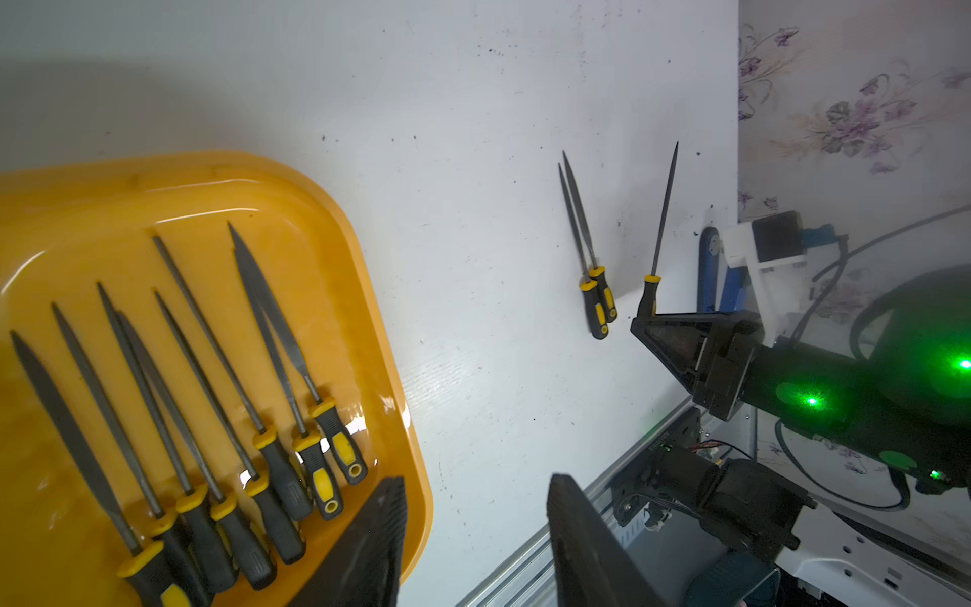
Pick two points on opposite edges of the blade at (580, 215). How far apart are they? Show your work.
Actual span ≈ 11.4 cm
Endpoints: (562, 152), (595, 267)
Apparent span = √((595 − 562)² + (267 − 152)²) = 120 px
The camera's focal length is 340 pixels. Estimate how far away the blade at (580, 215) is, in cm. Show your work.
Depth = focal length × actual span ÷ apparent span = 340 × 11.4 ÷ 120 = 32.3 cm
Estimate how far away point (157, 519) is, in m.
0.19
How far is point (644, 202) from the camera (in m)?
0.40
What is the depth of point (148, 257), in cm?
17.9
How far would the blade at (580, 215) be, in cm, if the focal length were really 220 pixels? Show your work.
Depth = focal length × actual span ÷ apparent span = 220 × 11.4 ÷ 120 = 20.9 cm
